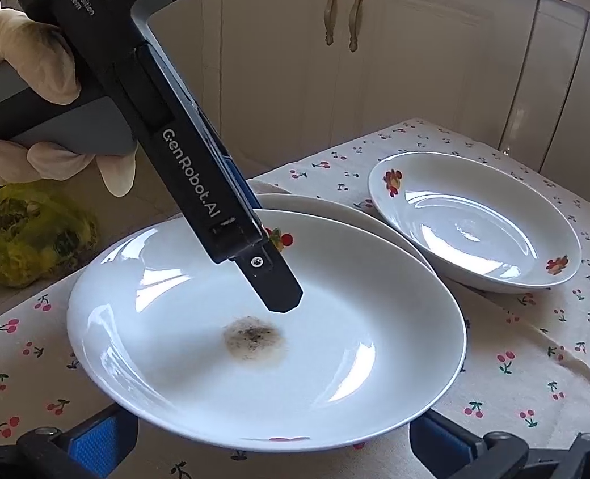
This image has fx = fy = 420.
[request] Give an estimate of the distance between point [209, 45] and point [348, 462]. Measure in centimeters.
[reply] 114.8 centimetres.
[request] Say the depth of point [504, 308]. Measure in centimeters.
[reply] 26.5 centimetres.
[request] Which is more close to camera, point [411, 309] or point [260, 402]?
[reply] Point [260, 402].
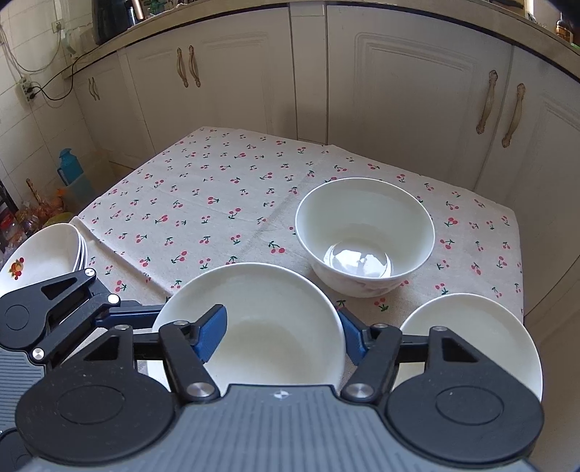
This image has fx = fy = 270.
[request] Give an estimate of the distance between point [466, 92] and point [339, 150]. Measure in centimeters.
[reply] 32.1 centimetres.
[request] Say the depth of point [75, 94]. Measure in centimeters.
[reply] 114.7 centimetres.
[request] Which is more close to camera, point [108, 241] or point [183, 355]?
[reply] Point [183, 355].
